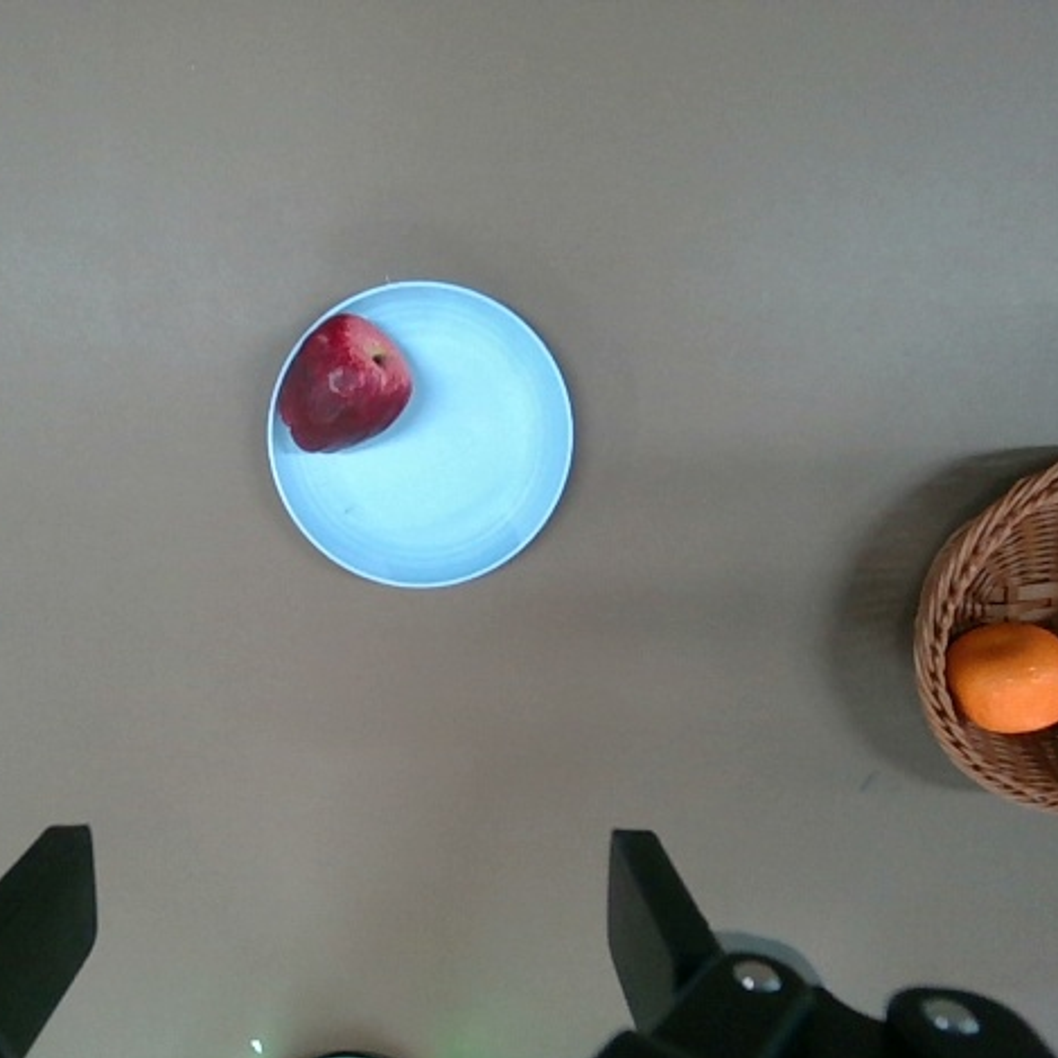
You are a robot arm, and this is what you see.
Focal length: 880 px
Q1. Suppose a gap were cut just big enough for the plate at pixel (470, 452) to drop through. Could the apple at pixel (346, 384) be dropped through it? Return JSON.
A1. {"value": "yes"}

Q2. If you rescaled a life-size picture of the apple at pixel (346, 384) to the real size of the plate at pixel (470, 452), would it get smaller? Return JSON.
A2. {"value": "no"}

